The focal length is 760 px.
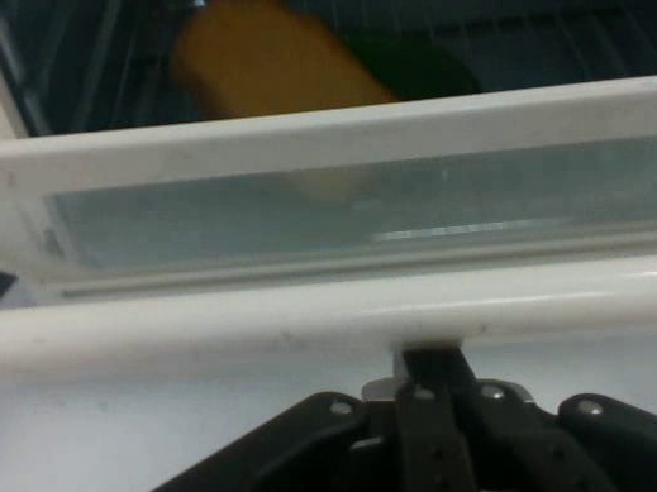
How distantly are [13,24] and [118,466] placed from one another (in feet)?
0.764

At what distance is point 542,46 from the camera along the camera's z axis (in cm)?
59.2

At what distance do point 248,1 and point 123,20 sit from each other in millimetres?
178

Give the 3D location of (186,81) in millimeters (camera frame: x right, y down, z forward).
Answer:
(-77, -90, 412)

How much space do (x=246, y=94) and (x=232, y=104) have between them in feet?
0.037

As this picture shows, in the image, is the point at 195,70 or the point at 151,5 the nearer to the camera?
the point at 195,70

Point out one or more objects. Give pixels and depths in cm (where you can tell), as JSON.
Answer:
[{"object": "handle bar", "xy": [274, 326]}, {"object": "bread", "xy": [269, 55], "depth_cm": 43.5}, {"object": "green plate", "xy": [422, 65], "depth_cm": 45.7}]

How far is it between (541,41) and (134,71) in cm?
31.3

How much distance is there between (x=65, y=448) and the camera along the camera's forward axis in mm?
414

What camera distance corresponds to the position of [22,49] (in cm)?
38.6

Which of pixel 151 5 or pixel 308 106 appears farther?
pixel 151 5

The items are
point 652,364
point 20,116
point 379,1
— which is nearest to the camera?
point 20,116

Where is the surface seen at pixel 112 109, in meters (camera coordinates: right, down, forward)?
(-0.149, -0.094, 0.523)

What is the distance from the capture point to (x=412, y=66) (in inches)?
18.14

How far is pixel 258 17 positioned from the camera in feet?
1.454

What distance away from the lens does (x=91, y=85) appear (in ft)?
1.598

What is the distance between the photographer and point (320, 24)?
460 millimetres

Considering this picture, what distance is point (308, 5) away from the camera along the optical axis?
0.643 m
